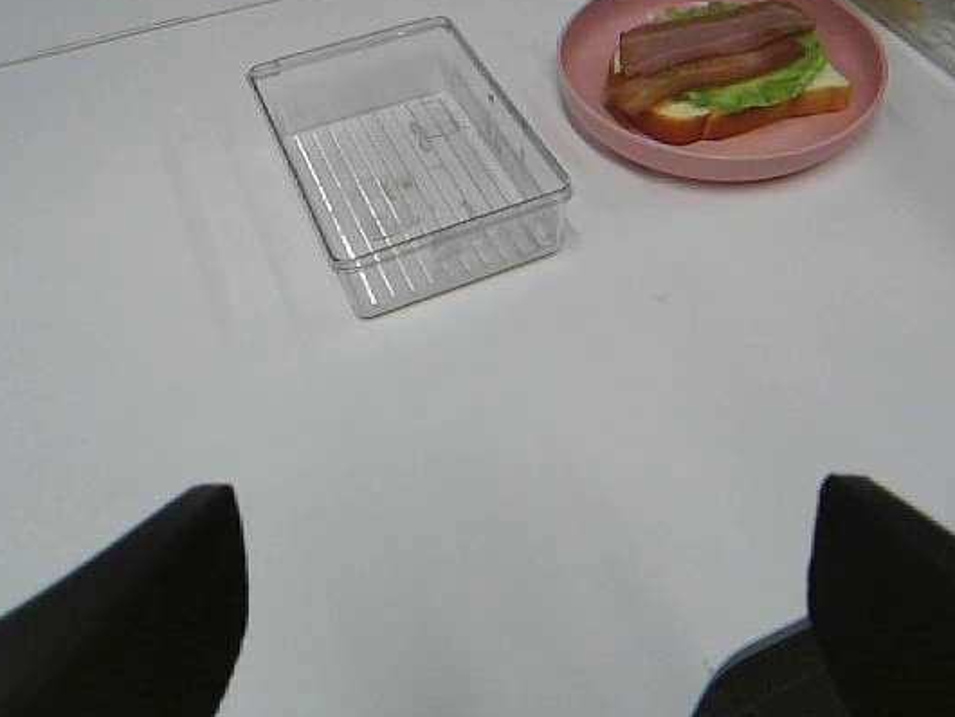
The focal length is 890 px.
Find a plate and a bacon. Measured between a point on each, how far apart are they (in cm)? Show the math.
Plate: at (793, 145), depth ≈ 54.9 cm
Bacon: at (658, 45), depth ≈ 55.0 cm
Offset in the image plane ≈ 10.3 cm
Depth offset = 55.0 - 54.9 = 0.1 cm
Distance = √(offset in the image plane² + depth offset²) = √(10.3² + 0.1²) = 10.3 cm
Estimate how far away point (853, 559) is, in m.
0.107
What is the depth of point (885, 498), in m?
0.110
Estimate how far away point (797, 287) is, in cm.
48.2
